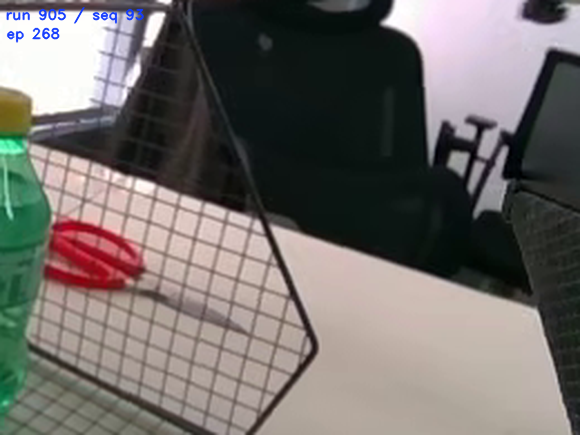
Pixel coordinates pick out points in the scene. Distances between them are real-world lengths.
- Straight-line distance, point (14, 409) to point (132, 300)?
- 15.4 cm
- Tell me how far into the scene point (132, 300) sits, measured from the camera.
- 56.0 cm
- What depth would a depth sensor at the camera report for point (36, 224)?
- 36.0 cm
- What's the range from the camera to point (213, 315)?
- 57.3 cm
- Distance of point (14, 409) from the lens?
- 41.4 cm
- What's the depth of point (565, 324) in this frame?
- 9.9 cm
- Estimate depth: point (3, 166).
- 35.0 cm
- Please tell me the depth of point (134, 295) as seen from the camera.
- 56.6 cm
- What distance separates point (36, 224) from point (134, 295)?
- 21.1 cm
